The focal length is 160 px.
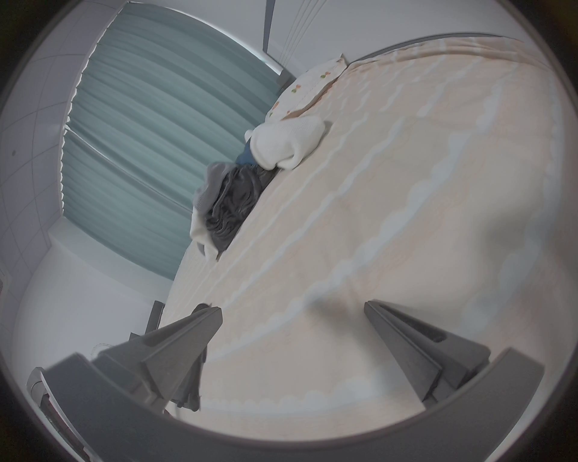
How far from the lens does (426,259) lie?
7.4 centimetres

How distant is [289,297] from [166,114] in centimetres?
184.1

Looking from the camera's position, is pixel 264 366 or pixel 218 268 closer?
pixel 264 366

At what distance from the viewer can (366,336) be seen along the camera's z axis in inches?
3.13

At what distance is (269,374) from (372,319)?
0.357ft

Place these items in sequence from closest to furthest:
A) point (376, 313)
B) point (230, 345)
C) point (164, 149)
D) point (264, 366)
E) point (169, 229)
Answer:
point (376, 313)
point (264, 366)
point (230, 345)
point (164, 149)
point (169, 229)

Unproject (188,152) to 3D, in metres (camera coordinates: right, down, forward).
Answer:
(-0.995, -0.789, 1.293)

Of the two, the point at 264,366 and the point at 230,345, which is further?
the point at 230,345

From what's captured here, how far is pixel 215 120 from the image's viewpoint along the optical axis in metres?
1.179

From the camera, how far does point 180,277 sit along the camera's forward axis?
3.129ft

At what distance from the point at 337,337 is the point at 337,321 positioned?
1.2cm

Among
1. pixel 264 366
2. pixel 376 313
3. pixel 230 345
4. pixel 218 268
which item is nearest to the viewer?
pixel 376 313

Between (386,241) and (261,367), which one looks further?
(261,367)

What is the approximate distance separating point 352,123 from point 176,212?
81.11 inches

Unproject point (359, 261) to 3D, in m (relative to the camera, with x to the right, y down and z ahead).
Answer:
(0.053, 0.023, 0.110)

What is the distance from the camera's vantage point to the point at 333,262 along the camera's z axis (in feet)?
0.421

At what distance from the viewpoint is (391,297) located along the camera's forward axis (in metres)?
0.081

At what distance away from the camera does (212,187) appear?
0.333 meters

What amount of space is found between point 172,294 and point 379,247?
1337 millimetres

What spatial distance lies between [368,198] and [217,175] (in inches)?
13.18

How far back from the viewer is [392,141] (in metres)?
0.132

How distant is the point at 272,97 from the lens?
115.7 centimetres

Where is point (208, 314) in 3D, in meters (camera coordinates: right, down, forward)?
(-0.045, 0.047, 0.076)
